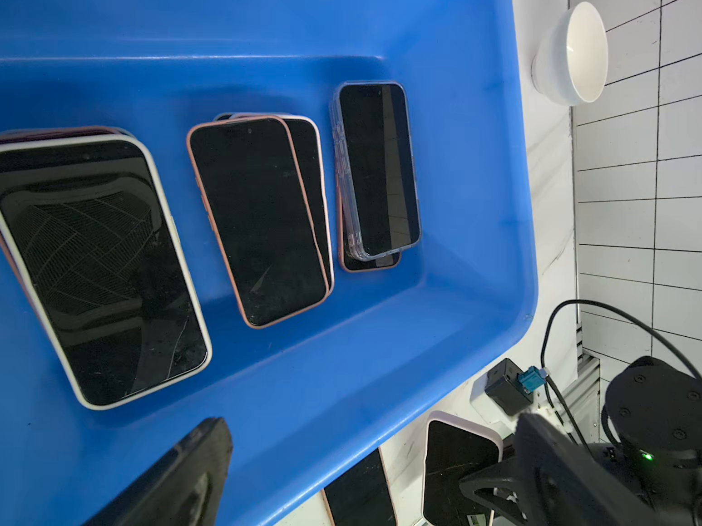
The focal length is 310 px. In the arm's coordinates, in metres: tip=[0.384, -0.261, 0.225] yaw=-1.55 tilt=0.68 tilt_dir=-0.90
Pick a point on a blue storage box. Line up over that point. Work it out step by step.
Blue storage box: at (144, 57)
Spot straight below the gripper: (242, 308)
Offset right in the picture ≈ -0.056 m
Offset up in the picture ≈ 0.172 m
Picture right, in the arm's axes = (cos(yaw), sin(yaw)) = (cos(-1.55), sin(-1.55)) = (0.021, -1.000)
Picture up, in the arm's axes = (-sin(yaw), cos(yaw)) = (1.000, 0.021)
Move = offset right × picture right + offset up × picture up = -0.056 × (0.021, -1.000) + 0.172 × (1.000, 0.021) = (0.171, 0.060) m
Goal = tip + move = (0.384, -0.261) + (0.171, 0.060) = (0.555, -0.201) m
Length of the move = √(0.171² + 0.060²) = 0.181 m
Already lined up (within 0.02 m)? 0.181 ≥ 0.02, so no
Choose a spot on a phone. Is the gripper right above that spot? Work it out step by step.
Phone: at (74, 194)
Spot straight below the gripper: (242, 308)
Offset right in the picture ≈ -0.090 m
Offset up in the picture ≈ 0.076 m
Picture right, in the arm's axes = (cos(yaw), sin(yaw)) = (cos(-1.55), sin(-1.55)) = (0.021, -1.000)
Picture up, in the arm's axes = (-sin(yaw), cos(yaw)) = (1.000, 0.021)
Move = offset right × picture right + offset up × picture up = -0.090 × (0.021, -1.000) + 0.076 × (1.000, 0.021) = (0.074, 0.092) m
Goal = tip + move = (0.384, -0.261) + (0.074, 0.092) = (0.458, -0.169) m
Length of the move = √(0.074² + 0.092²) = 0.118 m
Lined up (within 0.02 m)? 0.118 ≥ 0.02, so no
